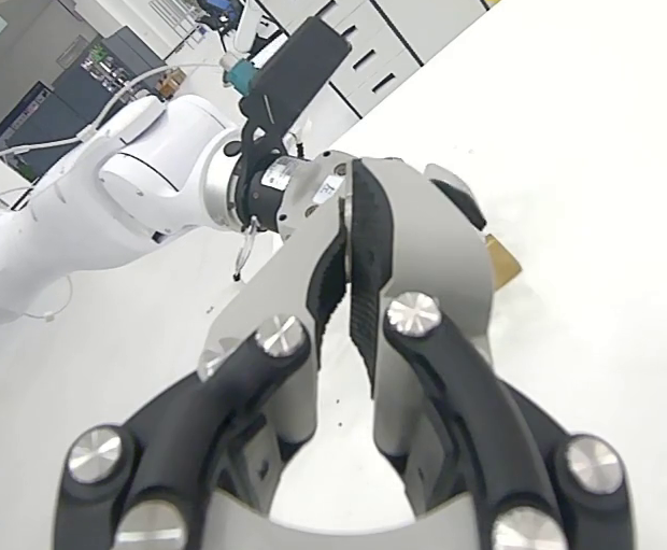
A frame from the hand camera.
Camera-to-point at (601, 408) range? Answer: ~24 centimetres.
Distance from the point at (16, 62) to the point at (327, 384)? Answer: ~695 centimetres.
Report the depth value at the point at (327, 384). Answer: ~41 centimetres.
